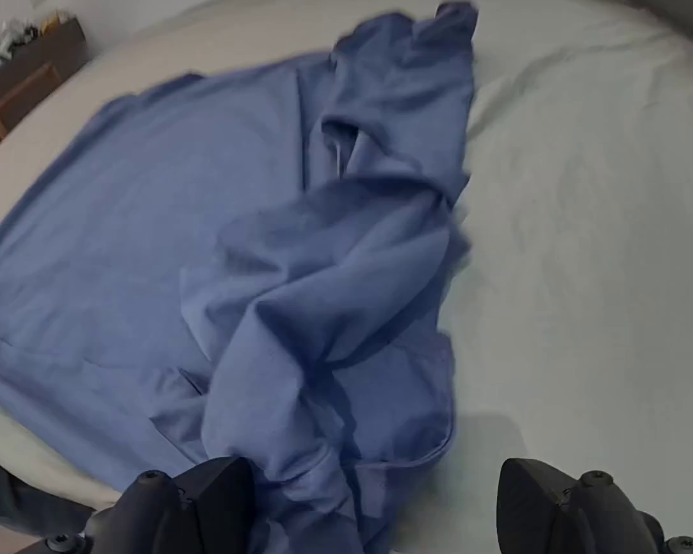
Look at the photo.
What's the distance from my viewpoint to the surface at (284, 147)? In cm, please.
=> The surface at (284, 147) sits about 26.3 cm away.
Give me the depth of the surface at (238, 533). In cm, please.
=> The camera is 8.9 cm from the surface at (238, 533).
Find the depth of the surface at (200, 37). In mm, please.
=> Roughly 675 mm from the viewpoint.
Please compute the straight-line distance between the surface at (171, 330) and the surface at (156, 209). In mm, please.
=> Straight line: 117 mm.
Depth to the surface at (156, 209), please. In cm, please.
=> Around 25.4 cm.
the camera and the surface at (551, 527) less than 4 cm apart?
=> No.
